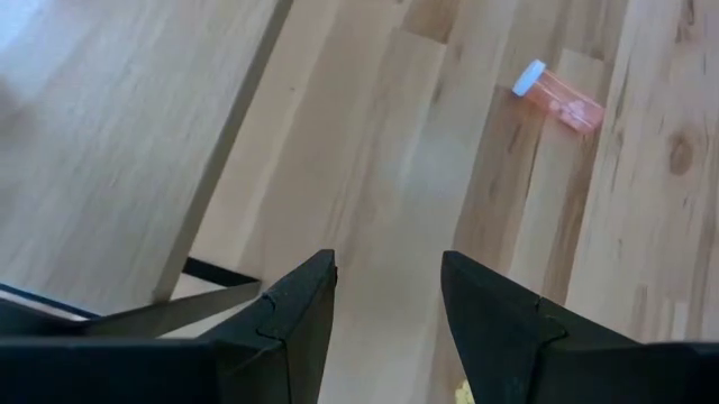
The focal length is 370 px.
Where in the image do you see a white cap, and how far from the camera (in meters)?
(529, 77), 0.255 meters

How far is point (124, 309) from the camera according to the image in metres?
0.098

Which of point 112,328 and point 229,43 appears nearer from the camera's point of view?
point 112,328

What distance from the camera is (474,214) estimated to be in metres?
0.258

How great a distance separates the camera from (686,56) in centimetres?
29.1

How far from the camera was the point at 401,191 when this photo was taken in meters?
0.258

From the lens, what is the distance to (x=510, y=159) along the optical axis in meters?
0.267

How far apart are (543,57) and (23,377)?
331 millimetres

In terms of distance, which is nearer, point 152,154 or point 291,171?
point 152,154

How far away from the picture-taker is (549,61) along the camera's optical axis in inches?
11.15

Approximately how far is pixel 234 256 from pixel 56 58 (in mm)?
155

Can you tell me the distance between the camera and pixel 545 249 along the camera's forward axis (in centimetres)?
25.7

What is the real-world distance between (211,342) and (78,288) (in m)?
0.090

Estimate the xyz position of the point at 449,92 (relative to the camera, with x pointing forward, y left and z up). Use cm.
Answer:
(27.3, -6.6, 8.5)

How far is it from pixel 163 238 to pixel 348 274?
156 mm

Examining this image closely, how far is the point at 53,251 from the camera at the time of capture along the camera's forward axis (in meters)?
0.100

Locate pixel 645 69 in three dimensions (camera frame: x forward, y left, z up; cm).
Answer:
(28.7, -22.6, 10.9)

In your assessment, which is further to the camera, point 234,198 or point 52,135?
point 234,198
